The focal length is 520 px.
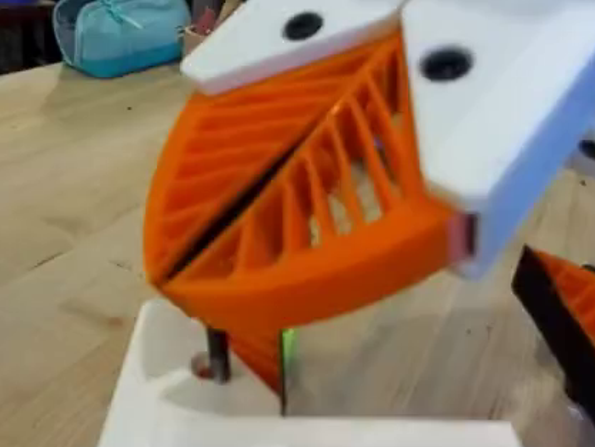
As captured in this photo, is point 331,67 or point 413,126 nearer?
point 413,126

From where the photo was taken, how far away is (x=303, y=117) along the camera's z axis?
0.145 m

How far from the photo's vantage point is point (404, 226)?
4.53 inches

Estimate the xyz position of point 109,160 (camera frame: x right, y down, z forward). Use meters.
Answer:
(-0.194, -0.065, 0.530)

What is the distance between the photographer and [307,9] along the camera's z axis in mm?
160

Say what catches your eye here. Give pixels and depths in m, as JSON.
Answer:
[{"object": "teal zip pouch", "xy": [123, 27], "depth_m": 0.697}]

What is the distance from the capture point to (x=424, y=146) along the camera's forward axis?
0.118 metres

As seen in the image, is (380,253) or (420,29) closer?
(380,253)

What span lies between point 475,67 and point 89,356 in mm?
297

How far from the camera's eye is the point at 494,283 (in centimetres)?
48.8

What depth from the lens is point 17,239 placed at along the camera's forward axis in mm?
405

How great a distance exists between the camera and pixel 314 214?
0.127 metres

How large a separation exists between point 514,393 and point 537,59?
0.320 m

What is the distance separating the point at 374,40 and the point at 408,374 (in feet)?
0.921

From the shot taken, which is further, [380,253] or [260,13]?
[260,13]

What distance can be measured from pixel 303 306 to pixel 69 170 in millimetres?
445

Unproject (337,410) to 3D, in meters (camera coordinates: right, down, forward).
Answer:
(0.026, 0.122, 0.336)

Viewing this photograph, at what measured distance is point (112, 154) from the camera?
1.766 feet
